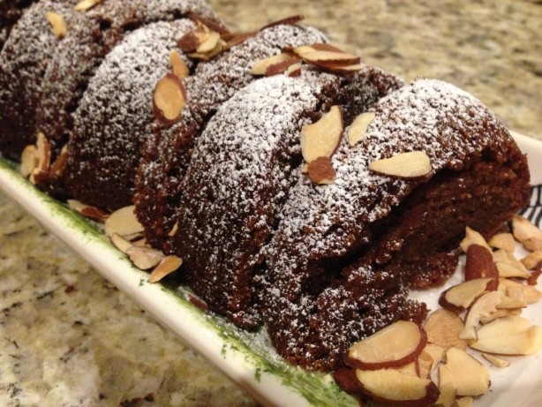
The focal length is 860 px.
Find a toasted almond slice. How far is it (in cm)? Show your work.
Location: (397, 387)
Edge pixels: (356, 376), (438, 395)
Apparent size = sqrt((438 - 356)**2 + (395 - 376)**2) = 84 px
Actual size ~ 2.1 cm
Depth = focal length * actual size / apparent size = 860 * 2.1 / 84 = 21.5 cm
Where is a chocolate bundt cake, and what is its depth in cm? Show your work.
Location: (386, 222)
Edge pixels: (274, 344), (489, 111)
Apparent size = sqrt((489 - 274)**2 + (344 - 111)**2) = 317 px
Actual size ~ 8.5 cm
Depth = focal length * actual size / apparent size = 860 * 8.5 / 317 = 23.1 cm
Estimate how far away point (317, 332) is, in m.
0.225
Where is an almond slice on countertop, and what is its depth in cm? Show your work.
Location: (388, 347)
Edge pixels: (345, 361), (426, 335)
Apparent size = sqrt((426 - 345)**2 + (361 - 335)**2) = 85 px
Actual size ~ 2.2 cm
Depth = focal length * actual size / apparent size = 860 * 2.2 / 85 = 22.3 cm
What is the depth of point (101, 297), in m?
0.273
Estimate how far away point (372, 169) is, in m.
0.225
